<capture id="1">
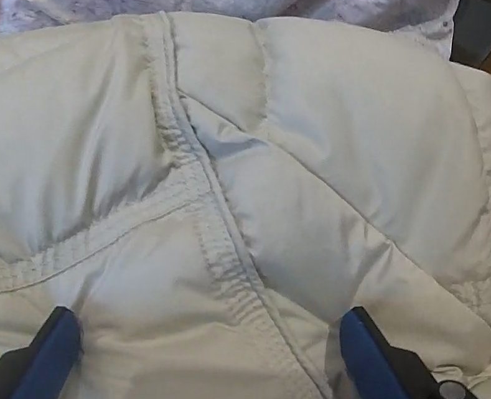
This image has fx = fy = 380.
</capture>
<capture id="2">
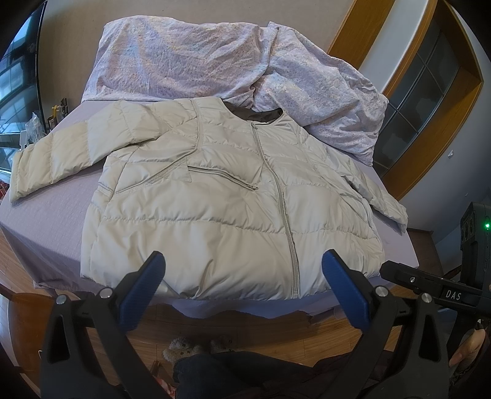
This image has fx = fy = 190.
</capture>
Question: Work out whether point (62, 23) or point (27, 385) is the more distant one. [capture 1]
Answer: Point (62, 23)

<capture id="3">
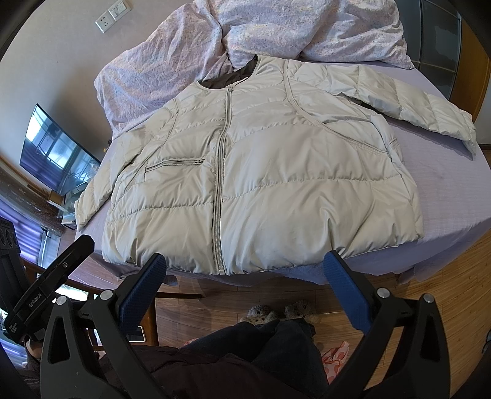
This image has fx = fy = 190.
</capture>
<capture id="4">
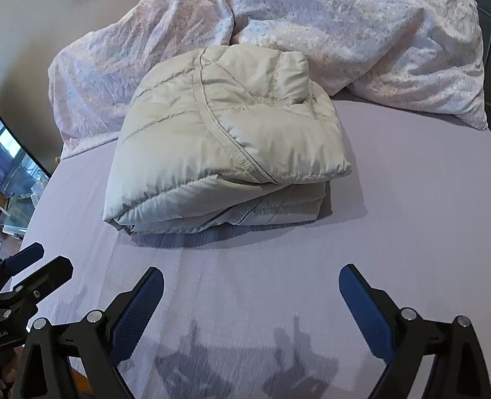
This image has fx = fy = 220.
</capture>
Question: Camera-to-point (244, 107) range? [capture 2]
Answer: Around 21.9 inches

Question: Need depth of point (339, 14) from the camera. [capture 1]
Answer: Around 14.5 inches

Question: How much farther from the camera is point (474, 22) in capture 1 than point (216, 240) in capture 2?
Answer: 35.6 inches

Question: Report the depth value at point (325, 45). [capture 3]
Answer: Around 14.5 inches

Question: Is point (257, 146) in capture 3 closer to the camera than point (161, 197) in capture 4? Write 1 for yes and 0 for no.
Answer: 0

